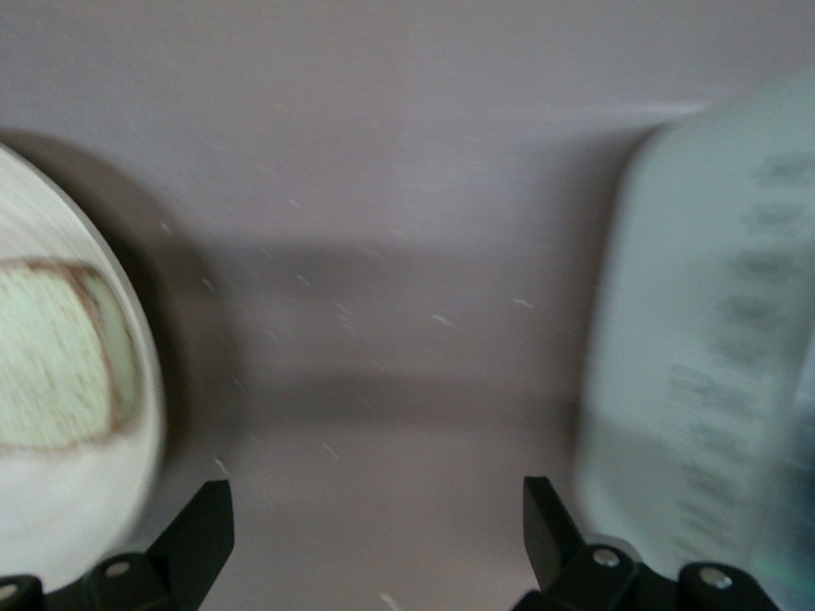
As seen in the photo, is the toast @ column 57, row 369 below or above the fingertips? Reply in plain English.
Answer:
In the photo, the toast @ column 57, row 369 is above the fingertips.
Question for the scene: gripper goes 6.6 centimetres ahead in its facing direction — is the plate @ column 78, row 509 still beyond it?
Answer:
yes
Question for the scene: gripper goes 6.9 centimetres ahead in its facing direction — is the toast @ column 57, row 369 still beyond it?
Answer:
yes
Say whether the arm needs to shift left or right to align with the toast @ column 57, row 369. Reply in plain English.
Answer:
For the toast @ column 57, row 369, it's left.
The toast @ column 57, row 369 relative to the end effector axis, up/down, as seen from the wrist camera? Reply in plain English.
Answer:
0.7 centimetres up relative to the gripper axis.
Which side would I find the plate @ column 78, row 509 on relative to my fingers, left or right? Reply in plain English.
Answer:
Going by the photo, left.
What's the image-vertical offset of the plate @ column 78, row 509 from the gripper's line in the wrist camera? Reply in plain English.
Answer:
Roughly 8.5 centimetres down.
